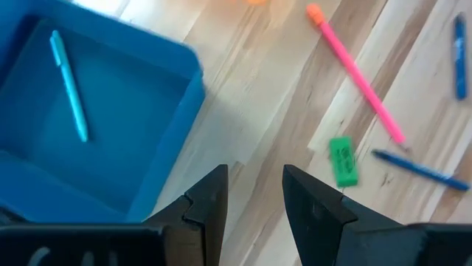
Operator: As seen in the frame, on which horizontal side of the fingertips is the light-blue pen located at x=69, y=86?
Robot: left
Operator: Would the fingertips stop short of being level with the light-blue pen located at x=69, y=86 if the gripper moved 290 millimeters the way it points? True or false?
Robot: False
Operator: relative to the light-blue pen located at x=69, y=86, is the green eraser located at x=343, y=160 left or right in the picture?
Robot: right
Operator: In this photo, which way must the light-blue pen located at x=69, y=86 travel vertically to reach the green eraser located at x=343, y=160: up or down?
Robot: down
